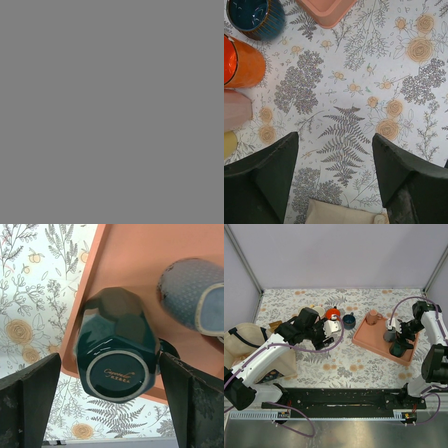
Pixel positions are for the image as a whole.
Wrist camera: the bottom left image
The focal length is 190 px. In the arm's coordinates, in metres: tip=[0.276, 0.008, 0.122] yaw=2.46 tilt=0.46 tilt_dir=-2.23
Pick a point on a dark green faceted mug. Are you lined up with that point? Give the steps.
Dark green faceted mug: pixel (116, 336)
Where the gripper would land: (108, 358)
Offset right in the image ≈ 0.006 m
Offset up in the image ≈ 0.023 m
Image right, in the arm's axes = (cos(yaw), sin(yaw)) = (cos(2.46), sin(2.46)) = (-0.777, 0.630)
Image up, in the arm's axes = (-sin(yaw), cos(yaw)) = (-0.630, -0.777)
Move = offset right × image right + offset up × image up = 0.006 × (-0.777, 0.630) + 0.023 × (-0.630, -0.777) = (-0.019, -0.014) m
Target = tip + move = (0.276, 0.008) + (-0.019, -0.014) = (0.257, -0.006) m
Distance to move = √((-0.019)² + (-0.014)²) = 0.024 m
Lined up (within 0.02 m)? 0.024 ≥ 0.02, so no
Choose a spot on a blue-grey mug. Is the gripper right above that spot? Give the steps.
Blue-grey mug: pixel (206, 297)
Where the gripper would land: (108, 358)
Offset right in the image ≈ 0.073 m
Offset up in the image ≈ 0.045 m
Image right, in the arm's axes = (cos(yaw), sin(yaw)) = (cos(2.46), sin(2.46)) = (-0.777, 0.630)
Image up, in the arm's axes = (-sin(yaw), cos(yaw)) = (-0.630, -0.777)
Move = offset right × image right + offset up × image up = 0.073 × (-0.777, 0.630) + 0.045 × (-0.630, -0.777) = (-0.085, 0.011) m
Target = tip + move = (0.276, 0.008) + (-0.085, 0.011) = (0.191, 0.019) m
Distance to move = √((-0.085)² + 0.011²) = 0.086 m
Lined up (within 0.02 m)? 0.086 ≥ 0.02, so no
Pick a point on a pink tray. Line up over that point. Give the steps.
Pink tray: pixel (138, 253)
Where the gripper would land: (108, 358)
Offset right in the image ≈ 0.032 m
Offset up in the image ≈ 0.073 m
Image right, in the arm's axes = (cos(yaw), sin(yaw)) = (cos(2.46), sin(2.46)) = (-0.777, 0.630)
Image up, in the arm's axes = (-sin(yaw), cos(yaw)) = (-0.630, -0.777)
Move = offset right × image right + offset up × image up = 0.032 × (-0.777, 0.630) + 0.073 × (-0.630, -0.777) = (-0.071, -0.037) m
Target = tip + move = (0.276, 0.008) + (-0.071, -0.037) = (0.205, -0.029) m
Distance to move = √((-0.071)² + (-0.037)²) = 0.080 m
Already lined up (within 0.02 m)? 0.080 ≥ 0.02, so no
